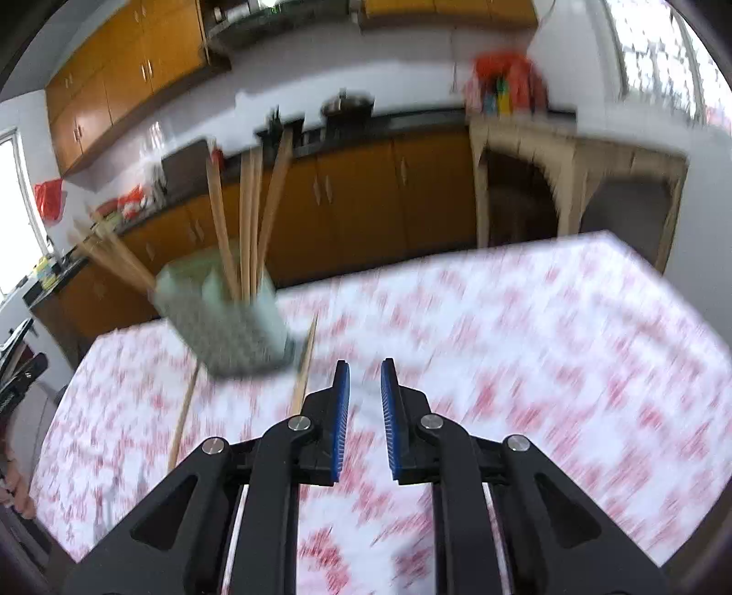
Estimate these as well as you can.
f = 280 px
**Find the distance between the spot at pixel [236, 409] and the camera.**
28.1 centimeters.

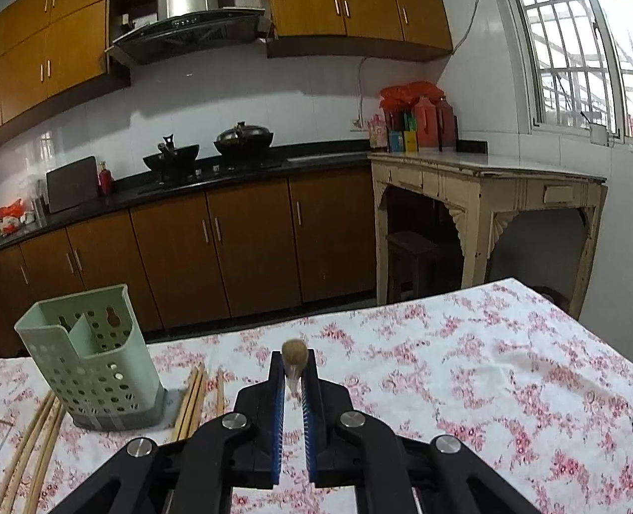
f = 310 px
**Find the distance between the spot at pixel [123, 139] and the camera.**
156.6 centimeters.

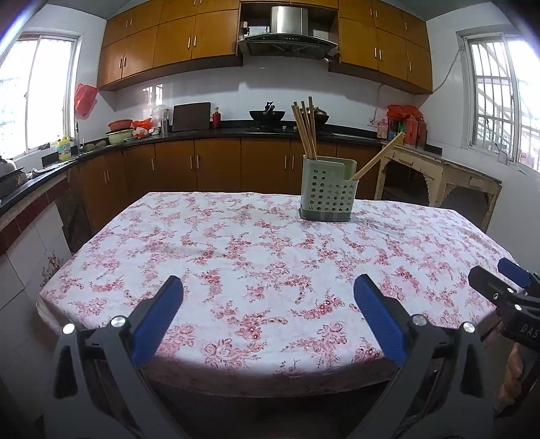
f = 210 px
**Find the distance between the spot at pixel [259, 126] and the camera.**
171.2 centimeters.

